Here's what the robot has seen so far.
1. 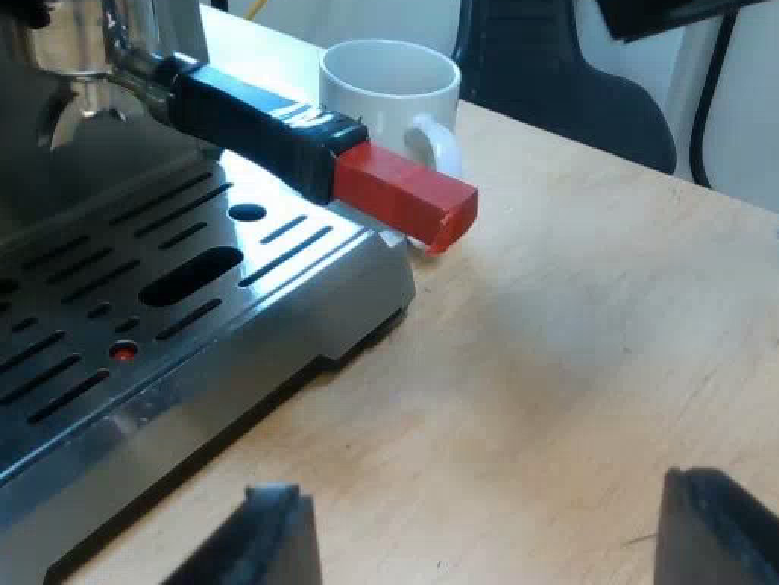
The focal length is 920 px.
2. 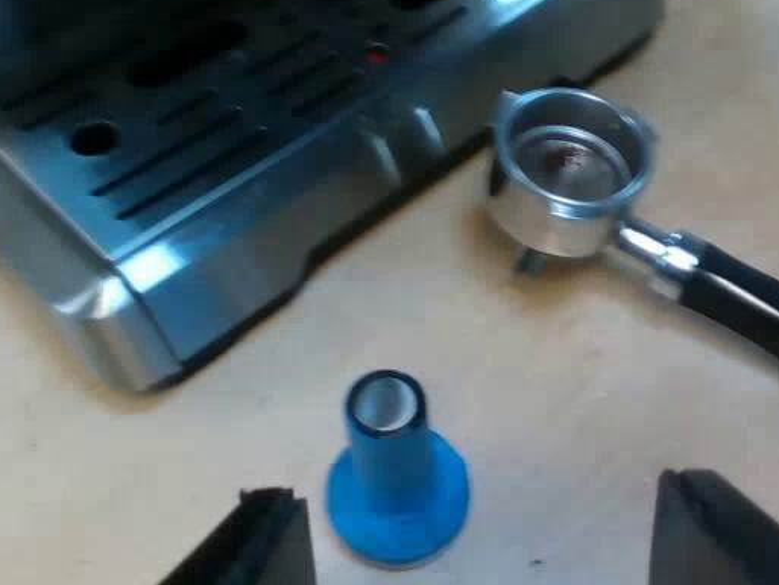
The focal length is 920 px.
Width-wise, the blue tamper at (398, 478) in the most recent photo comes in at 2 inches.
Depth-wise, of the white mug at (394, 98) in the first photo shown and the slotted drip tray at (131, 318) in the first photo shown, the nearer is the slotted drip tray.
